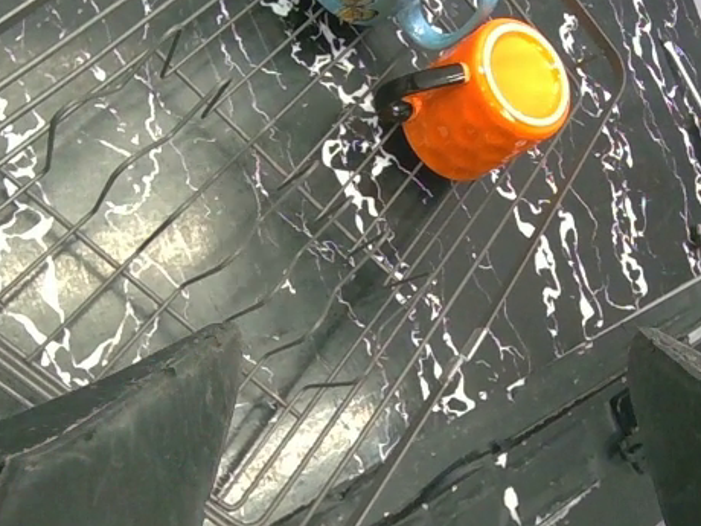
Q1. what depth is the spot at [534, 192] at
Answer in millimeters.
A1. 544

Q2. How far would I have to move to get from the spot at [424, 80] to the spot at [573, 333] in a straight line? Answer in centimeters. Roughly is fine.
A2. 26

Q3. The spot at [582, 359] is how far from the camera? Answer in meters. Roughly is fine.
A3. 0.54

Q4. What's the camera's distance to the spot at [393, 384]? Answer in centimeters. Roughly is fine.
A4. 45

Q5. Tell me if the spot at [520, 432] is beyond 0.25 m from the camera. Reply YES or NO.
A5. YES

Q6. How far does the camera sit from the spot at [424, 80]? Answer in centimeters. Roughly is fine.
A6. 41

